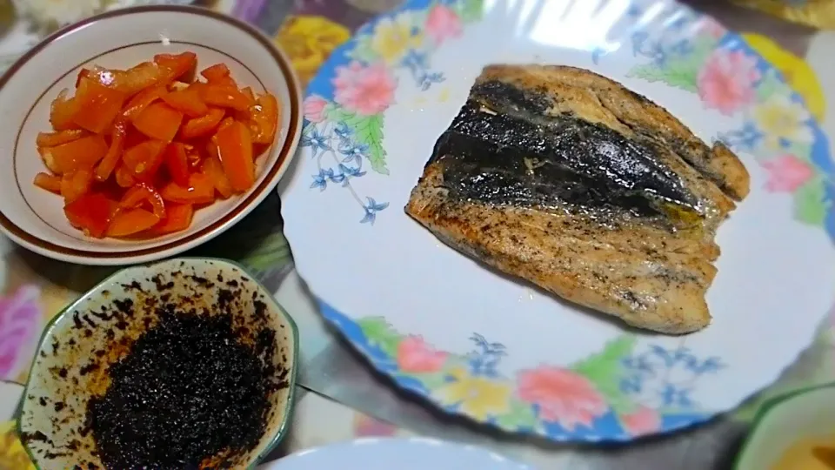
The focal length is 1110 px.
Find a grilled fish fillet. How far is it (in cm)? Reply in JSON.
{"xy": [583, 193], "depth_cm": 49.4}
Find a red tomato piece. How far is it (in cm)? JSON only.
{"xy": [237, 155], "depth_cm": 50.4}
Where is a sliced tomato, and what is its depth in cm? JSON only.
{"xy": [131, 222], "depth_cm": 49.8}
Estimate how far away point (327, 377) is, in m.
0.481
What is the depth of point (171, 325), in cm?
47.4
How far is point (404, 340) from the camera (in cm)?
47.2
